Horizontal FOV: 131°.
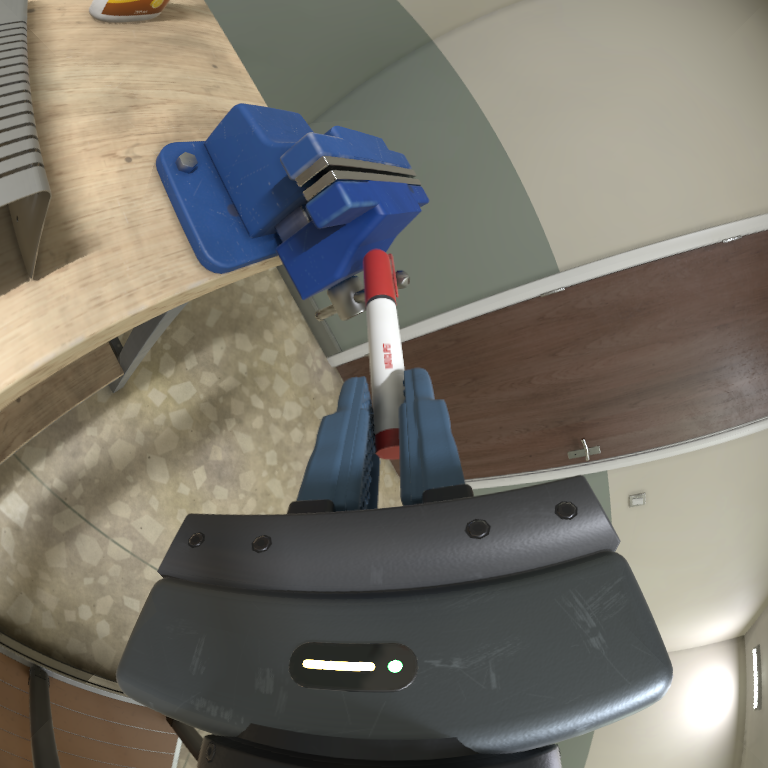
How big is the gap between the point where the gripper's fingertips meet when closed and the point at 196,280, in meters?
0.17

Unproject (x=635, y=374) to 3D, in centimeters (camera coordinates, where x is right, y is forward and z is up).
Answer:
(94.6, 102.1, 3.6)

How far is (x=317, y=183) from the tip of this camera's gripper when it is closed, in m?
0.12

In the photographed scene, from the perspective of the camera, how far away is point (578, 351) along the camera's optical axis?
1.09 meters

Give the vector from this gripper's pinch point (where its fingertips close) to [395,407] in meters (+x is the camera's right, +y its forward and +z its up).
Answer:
(0.002, -0.007, -0.003)

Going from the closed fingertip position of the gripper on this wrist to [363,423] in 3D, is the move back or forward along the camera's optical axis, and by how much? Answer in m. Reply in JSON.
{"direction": "back", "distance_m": 0.038}

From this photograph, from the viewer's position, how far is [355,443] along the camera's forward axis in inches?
4.14

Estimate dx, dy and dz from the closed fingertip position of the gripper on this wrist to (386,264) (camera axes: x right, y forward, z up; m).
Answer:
(-0.001, 0.046, 0.081)

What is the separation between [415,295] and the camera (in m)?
1.27

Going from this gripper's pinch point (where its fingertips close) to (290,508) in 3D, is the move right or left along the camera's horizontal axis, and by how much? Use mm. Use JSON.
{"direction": "left", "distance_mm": 27}

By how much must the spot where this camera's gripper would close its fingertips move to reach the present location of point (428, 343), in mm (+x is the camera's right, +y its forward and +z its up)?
(178, 1200, 172)

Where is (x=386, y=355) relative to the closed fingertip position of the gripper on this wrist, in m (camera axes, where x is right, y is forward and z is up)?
(-0.001, 0.007, 0.021)

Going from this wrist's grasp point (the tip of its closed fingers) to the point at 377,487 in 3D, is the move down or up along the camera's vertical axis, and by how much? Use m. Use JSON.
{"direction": "down", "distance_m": 0.030}

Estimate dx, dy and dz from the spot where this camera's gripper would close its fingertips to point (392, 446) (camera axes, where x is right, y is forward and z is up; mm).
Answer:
(1, -17, -18)

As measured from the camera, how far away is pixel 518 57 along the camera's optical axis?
65.3 centimetres

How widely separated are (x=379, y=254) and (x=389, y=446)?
126mm

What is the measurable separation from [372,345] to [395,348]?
0.040 feet

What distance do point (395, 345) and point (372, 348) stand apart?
0.038ft

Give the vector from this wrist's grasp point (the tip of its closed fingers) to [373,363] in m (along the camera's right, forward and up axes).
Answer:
(-0.008, 0.009, 0.017)

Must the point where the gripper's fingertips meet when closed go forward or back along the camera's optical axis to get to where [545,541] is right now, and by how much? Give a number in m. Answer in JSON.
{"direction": "back", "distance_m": 0.103}
